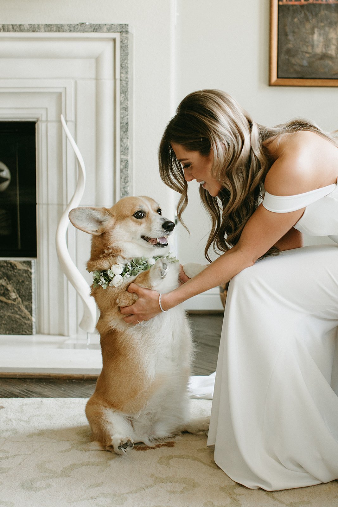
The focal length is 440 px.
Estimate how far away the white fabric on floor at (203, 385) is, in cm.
186.0
